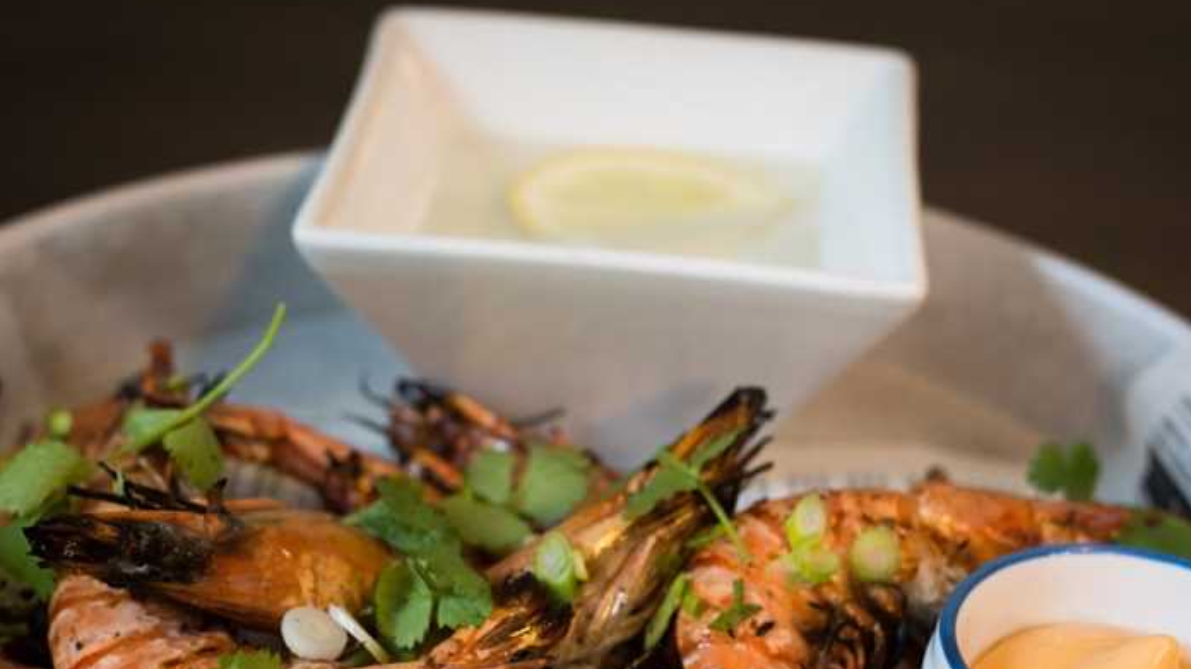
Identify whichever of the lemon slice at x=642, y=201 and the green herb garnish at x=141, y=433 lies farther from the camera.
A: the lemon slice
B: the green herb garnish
A: the lemon slice
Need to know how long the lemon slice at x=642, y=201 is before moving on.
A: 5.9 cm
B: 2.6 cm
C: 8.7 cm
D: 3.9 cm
A: 5.9 cm
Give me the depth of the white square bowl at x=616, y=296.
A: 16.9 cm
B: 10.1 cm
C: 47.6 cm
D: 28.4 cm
C: 47.6 cm
